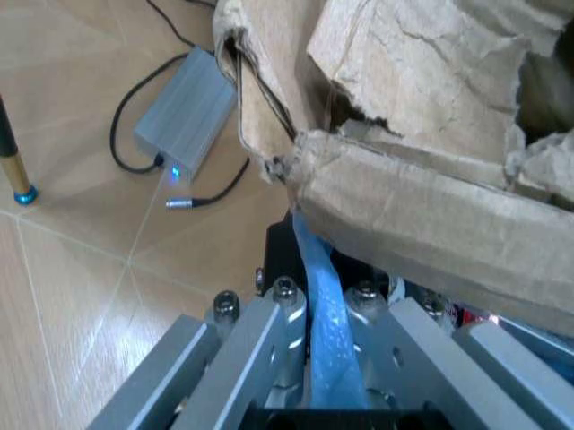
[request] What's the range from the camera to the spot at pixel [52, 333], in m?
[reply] Approximately 0.468 metres.
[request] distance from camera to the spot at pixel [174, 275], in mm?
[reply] I'd estimate 553 millimetres.
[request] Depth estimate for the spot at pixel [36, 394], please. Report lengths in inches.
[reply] The camera is 17.2 inches from the spot at pixel [36, 394].
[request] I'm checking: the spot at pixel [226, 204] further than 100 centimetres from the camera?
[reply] No
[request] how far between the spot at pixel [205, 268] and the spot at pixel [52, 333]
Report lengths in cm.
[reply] My estimate is 25.4 centimetres.
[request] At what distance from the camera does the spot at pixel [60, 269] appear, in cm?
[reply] Somewhere near 50.3 centimetres.
